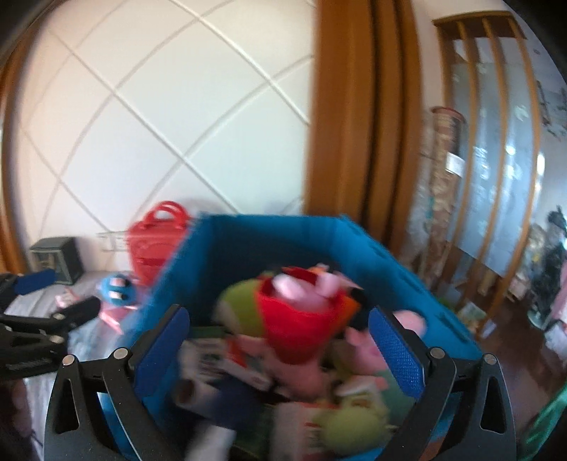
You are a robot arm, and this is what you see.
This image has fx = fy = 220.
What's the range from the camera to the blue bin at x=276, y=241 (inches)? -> 24
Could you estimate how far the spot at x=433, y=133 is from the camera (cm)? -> 74
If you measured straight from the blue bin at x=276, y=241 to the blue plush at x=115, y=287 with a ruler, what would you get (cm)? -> 47
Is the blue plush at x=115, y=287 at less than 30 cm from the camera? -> nope
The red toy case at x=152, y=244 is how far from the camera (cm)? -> 60
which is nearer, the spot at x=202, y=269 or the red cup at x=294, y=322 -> red cup at x=294, y=322
